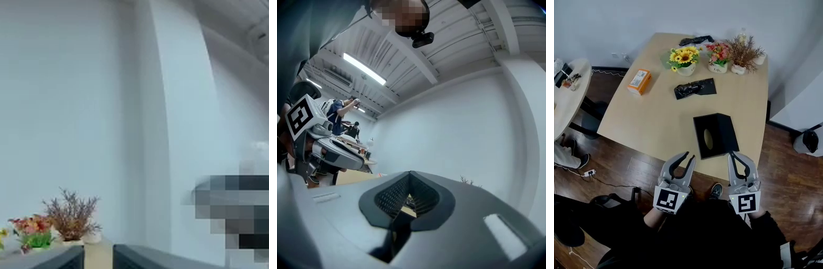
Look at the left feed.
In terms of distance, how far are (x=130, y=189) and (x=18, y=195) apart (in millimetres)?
641

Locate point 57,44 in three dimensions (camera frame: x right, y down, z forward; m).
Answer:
(-0.484, -0.606, 1.124)

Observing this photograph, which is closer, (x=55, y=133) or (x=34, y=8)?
(x=55, y=133)

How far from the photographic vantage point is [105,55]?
1.277 meters

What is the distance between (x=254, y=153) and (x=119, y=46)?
124.7cm

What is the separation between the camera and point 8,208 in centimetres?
76.2

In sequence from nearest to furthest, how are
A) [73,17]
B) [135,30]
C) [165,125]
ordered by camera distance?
[165,125] → [73,17] → [135,30]

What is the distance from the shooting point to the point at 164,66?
1.179m

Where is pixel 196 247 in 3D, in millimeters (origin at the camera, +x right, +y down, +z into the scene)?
(370, 613, 942)

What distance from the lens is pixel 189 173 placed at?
3.381 ft

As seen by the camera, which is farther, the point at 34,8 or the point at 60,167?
the point at 34,8

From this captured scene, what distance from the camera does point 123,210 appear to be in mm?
1046

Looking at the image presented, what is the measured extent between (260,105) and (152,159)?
1851mm

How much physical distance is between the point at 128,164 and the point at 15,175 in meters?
0.647

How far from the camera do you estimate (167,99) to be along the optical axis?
1.106 metres

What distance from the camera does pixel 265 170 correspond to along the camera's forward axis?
1216 millimetres

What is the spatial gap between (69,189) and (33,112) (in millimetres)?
479

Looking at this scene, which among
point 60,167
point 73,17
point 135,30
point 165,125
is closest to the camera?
point 60,167

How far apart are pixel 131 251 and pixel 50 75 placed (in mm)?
1158

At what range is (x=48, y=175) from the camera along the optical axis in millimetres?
902

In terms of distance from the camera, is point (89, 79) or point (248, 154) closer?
point (89, 79)

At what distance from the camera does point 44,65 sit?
104.8cm

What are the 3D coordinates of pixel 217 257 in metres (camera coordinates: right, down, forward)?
(0.532, 0.722, 0.992)
